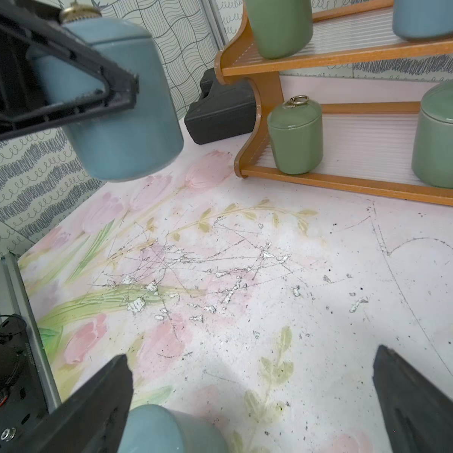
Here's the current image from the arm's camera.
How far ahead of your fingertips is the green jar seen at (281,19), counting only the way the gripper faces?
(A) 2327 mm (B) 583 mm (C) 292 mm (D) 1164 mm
(C)

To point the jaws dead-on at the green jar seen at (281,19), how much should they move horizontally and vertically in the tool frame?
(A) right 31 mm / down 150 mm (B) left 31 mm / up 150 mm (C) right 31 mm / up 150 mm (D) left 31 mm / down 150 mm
(C)

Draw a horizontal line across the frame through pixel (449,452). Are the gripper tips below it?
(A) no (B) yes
(A)

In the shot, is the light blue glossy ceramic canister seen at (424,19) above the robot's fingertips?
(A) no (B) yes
(B)

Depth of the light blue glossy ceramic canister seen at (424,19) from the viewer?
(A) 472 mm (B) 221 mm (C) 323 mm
(B)

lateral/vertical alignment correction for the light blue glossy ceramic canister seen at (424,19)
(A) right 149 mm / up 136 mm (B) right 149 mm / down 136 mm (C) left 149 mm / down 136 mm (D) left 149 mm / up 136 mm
(A)

